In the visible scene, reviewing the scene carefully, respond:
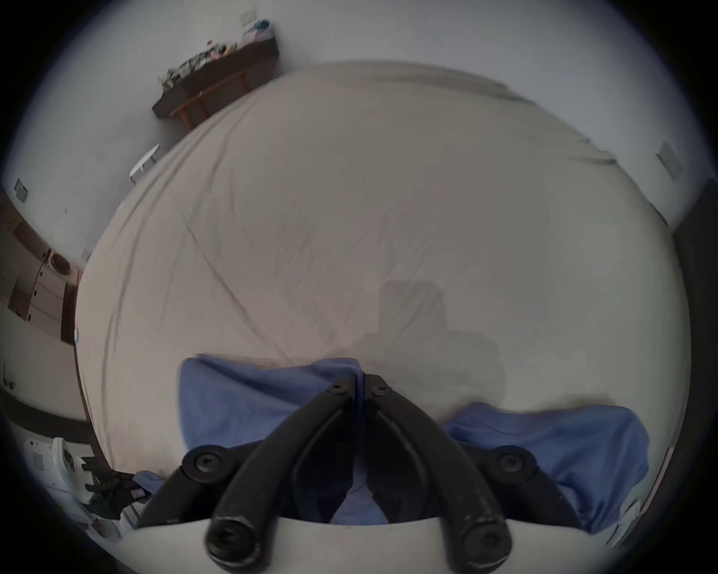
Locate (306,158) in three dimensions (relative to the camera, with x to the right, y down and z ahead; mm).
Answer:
(-82, -203, 289)

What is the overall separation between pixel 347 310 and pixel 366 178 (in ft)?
0.581

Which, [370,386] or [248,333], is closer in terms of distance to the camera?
[370,386]

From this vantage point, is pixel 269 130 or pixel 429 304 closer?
pixel 429 304

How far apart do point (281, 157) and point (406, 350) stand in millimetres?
347

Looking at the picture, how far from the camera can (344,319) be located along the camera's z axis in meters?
0.183

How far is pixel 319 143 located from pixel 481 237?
0.295 meters

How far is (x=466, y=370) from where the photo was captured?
156 millimetres

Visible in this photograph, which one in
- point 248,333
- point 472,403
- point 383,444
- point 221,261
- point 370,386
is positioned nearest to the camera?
point 383,444

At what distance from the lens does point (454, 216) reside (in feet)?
0.715

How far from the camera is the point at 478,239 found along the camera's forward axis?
0.204 m

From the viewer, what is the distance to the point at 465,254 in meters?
0.198

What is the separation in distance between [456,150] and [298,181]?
0.824 ft

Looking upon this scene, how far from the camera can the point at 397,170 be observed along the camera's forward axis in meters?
0.257

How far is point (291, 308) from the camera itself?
0.626 feet

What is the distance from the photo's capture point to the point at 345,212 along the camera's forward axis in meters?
0.232

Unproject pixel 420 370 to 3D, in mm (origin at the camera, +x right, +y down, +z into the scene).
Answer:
(50, 68, 160)

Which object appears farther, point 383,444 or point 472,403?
point 472,403

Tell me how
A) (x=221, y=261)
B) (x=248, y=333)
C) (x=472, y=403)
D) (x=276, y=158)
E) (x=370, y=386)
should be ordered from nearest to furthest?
(x=370, y=386) → (x=472, y=403) → (x=248, y=333) → (x=221, y=261) → (x=276, y=158)

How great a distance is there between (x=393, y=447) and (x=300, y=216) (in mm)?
237

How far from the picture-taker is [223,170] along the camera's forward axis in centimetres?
31.4

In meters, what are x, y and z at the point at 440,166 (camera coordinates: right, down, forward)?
(0.116, -0.171, 0.256)

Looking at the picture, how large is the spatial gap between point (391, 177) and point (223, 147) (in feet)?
1.398
